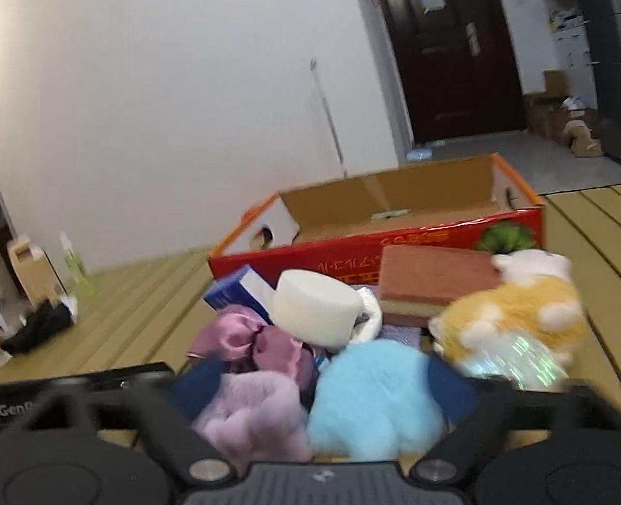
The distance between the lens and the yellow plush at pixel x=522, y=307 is 20.5 centimetres.
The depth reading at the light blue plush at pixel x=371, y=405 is 19.9 centimetres.
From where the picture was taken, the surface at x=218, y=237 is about 195.7 centimetres away.
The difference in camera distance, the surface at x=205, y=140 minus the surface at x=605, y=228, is 138.9 centimetres.
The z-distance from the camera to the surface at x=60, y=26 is 161.1 centimetres.
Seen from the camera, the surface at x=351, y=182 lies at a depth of 53.1 centimetres.
